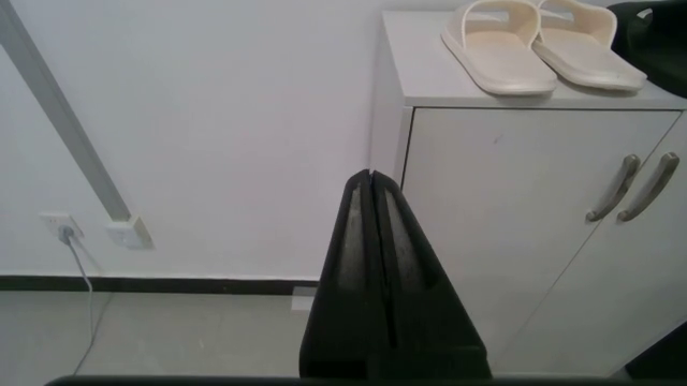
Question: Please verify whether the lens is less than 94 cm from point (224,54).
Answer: yes

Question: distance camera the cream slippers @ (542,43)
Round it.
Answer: 31 cm

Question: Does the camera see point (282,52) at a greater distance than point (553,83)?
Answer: yes

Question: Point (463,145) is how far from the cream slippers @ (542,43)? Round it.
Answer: 12 cm

